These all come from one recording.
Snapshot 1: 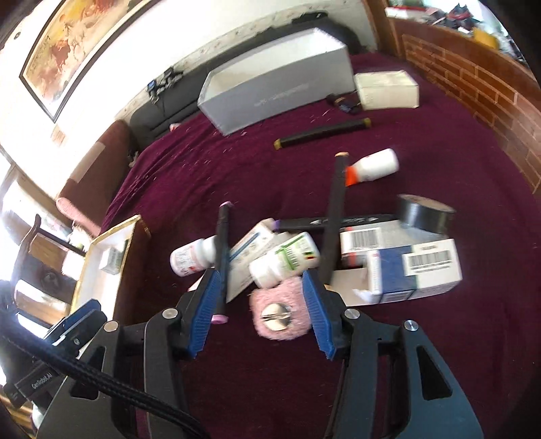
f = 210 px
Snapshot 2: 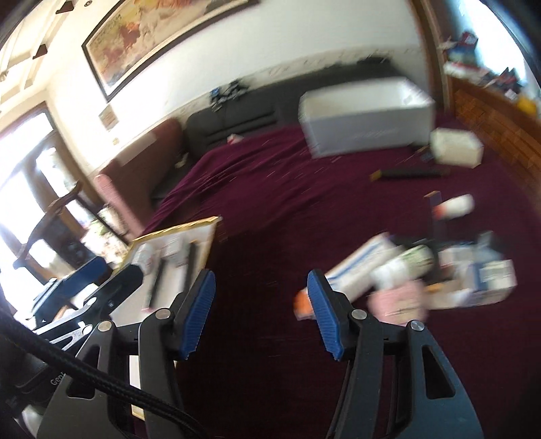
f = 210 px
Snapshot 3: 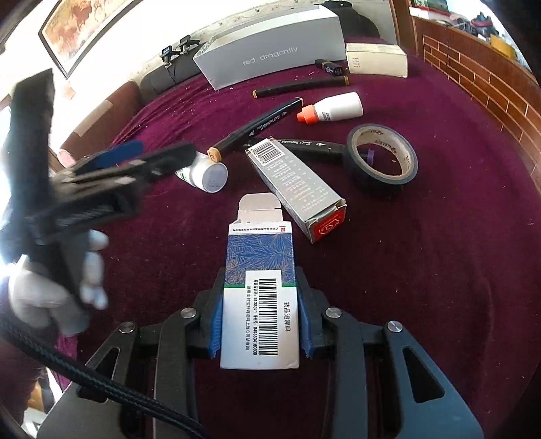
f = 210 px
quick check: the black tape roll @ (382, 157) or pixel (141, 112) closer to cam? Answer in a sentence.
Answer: I'd say the black tape roll @ (382, 157).
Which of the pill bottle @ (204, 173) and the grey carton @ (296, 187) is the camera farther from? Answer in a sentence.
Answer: The pill bottle is the farther one.
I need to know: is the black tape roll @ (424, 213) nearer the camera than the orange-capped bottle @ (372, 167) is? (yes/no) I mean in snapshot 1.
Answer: yes
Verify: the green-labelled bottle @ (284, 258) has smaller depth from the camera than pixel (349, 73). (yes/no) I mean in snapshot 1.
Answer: yes
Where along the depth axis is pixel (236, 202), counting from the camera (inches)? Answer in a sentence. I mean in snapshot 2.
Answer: That's 16.7 inches.
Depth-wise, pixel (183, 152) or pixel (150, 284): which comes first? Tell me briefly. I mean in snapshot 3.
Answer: Pixel (183, 152), by the look of it.
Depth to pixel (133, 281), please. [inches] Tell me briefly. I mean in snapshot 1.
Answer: 10.6 inches or so.
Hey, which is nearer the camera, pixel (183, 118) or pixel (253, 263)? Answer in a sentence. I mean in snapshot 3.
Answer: Pixel (253, 263) is closest.
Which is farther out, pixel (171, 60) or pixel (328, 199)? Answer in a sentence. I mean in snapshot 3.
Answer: I'd go with pixel (171, 60).
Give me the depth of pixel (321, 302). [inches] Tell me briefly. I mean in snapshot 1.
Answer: 3.1 inches or so.
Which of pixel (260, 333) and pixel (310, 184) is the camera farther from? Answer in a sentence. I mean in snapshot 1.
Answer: The farther one is pixel (310, 184).
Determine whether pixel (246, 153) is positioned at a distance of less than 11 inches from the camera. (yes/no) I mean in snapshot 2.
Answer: no
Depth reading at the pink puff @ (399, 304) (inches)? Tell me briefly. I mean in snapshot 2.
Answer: Roughly 5.9 inches from the viewpoint.
